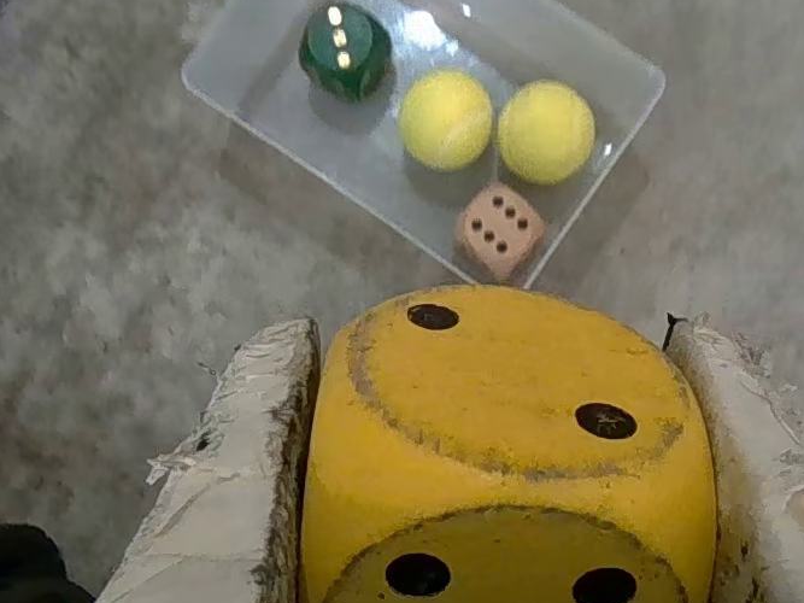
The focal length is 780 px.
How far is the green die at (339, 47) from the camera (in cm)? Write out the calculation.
Physical size ≈ 6.0 cm
Opposite edges: (304, 30), (386, 71)
Size in pixels = √((386 − 304)² + (71 − 30)²) = 92 px
Distance from the camera = focal length × physical size ÷ size in pixels = 780 × 6.0 ÷ 92 = 50.9 cm
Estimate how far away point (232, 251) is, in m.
0.575
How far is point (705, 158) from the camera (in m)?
0.555
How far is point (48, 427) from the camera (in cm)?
58.4
